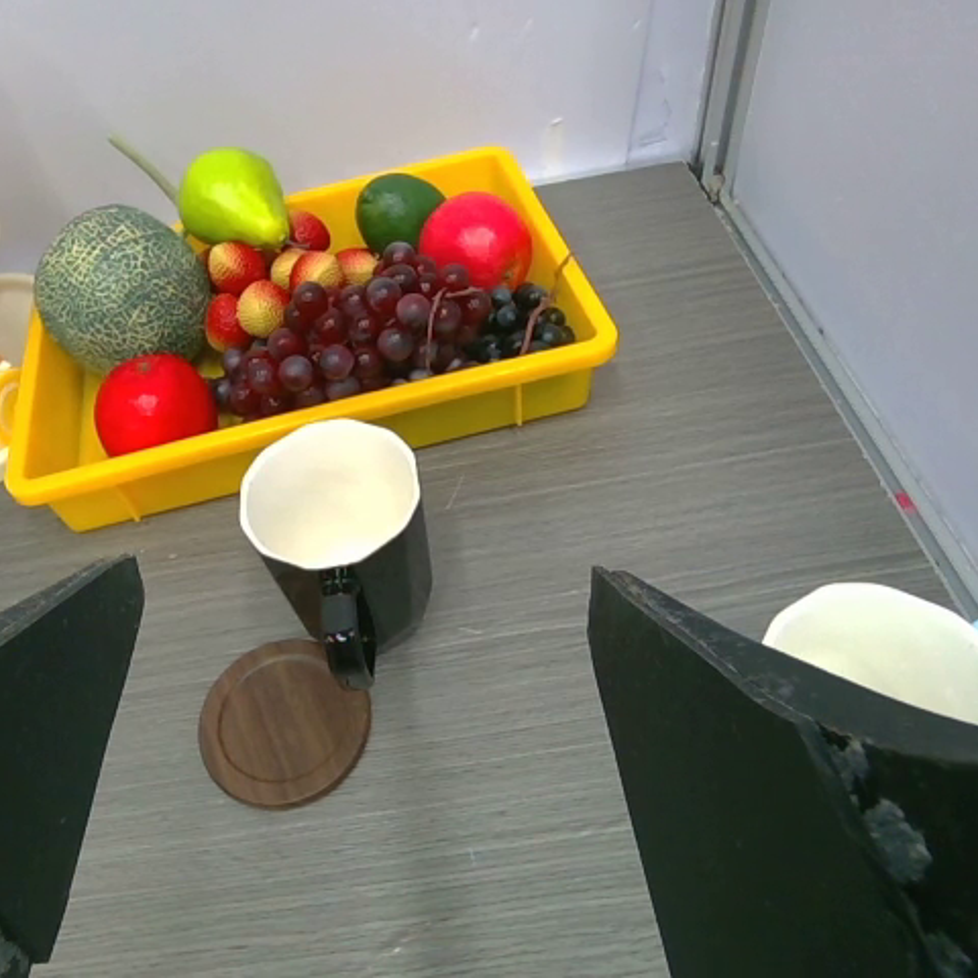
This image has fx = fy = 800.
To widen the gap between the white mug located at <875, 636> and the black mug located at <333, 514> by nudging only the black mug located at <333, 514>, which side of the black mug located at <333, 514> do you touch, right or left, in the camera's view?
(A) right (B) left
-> A
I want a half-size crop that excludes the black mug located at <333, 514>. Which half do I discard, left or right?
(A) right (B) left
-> B
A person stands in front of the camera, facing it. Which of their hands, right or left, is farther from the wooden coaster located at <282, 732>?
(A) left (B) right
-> A
